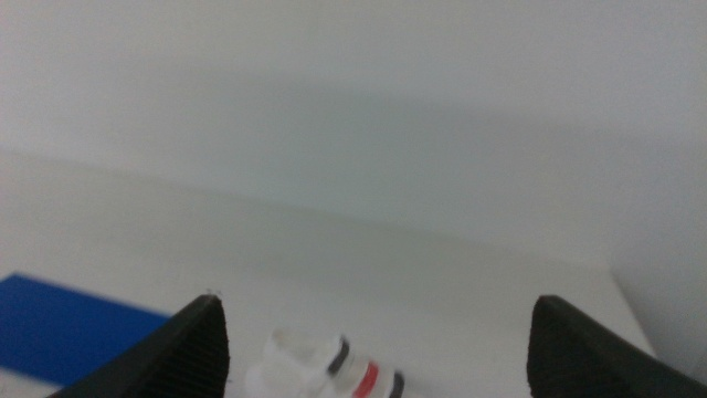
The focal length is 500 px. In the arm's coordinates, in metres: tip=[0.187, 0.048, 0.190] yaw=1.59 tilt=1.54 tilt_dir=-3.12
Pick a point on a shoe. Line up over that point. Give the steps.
Shoe: pixel (326, 370)
Spot straight below the gripper: below the picture
Offset right in the picture ≈ 0.002 m
Offset up in the picture ≈ 0.187 m
Picture right, in the arm's axes = (cos(yaw), sin(yaw)) = (cos(1.59), sin(1.59)) = (-0.019, 1.000)
Picture up, in the arm's axes = (-sin(yaw), cos(yaw)) = (-1.000, -0.019)
Move = offset right * picture right + offset up * picture up = 0.002 * (-0.019, 1.000) + 0.187 * (-1.000, -0.019) = (-0.187, -0.002) m
Goal = tip + move = (0.187, 0.048) + (-0.187, -0.002) = (0.000, 0.046) m
Distance to move = sqrt((-0.187)^2 + (-0.002)^2) = 0.187 m
Already lined up (within 0.02 m)? 0.187 >= 0.02, so no
